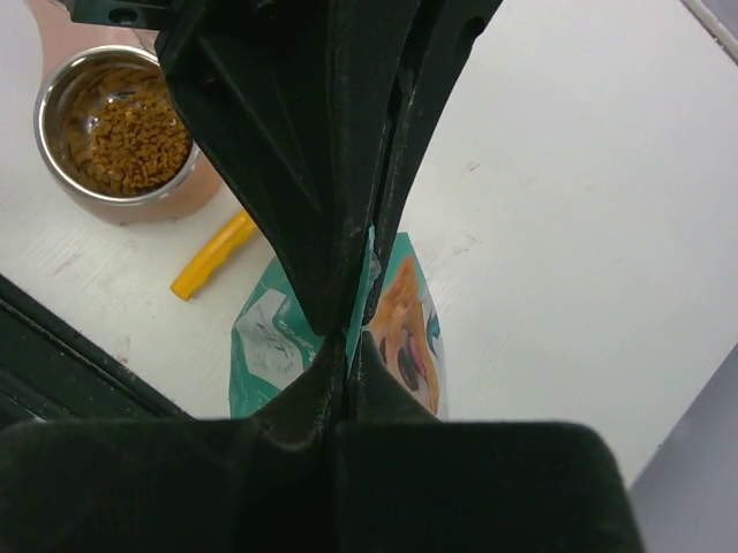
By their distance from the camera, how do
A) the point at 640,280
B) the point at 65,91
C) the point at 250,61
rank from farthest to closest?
the point at 640,280, the point at 65,91, the point at 250,61

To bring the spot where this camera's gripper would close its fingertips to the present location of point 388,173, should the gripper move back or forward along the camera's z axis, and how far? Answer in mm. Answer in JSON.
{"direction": "back", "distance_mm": 43}

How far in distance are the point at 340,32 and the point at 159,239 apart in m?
0.41

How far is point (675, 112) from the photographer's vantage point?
523mm

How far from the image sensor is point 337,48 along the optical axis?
83mm

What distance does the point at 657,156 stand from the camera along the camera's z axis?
1.713 ft

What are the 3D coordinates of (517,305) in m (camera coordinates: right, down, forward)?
(0.161, 0.030, 0.502)

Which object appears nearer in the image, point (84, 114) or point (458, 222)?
point (84, 114)

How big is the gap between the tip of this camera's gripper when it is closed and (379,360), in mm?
35

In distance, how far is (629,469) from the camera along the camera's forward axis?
1.769ft

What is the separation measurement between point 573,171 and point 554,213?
0.176 feet

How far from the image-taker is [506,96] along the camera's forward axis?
0.49 metres

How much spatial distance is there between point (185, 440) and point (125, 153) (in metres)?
0.44

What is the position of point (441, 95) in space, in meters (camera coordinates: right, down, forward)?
(0.016, -0.043, 0.104)

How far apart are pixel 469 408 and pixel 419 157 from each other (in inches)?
17.13

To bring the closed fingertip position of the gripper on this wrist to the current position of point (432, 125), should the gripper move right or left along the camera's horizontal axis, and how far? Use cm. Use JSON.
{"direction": "right", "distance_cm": 2.1}

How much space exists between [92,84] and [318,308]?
0.39 meters

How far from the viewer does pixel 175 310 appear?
0.44 m

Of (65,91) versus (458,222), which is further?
(458,222)

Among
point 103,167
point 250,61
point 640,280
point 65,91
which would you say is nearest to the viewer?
point 250,61

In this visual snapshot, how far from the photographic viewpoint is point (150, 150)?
40.5 centimetres

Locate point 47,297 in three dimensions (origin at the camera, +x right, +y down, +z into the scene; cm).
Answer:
(-30.7, 1.8, 42.3)

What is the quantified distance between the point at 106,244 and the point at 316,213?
39.7cm

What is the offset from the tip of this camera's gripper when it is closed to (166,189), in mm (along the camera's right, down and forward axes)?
(-171, -97, 239)

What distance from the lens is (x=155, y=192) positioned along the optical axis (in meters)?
0.39

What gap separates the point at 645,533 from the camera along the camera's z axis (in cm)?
52.8

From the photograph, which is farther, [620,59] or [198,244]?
[620,59]
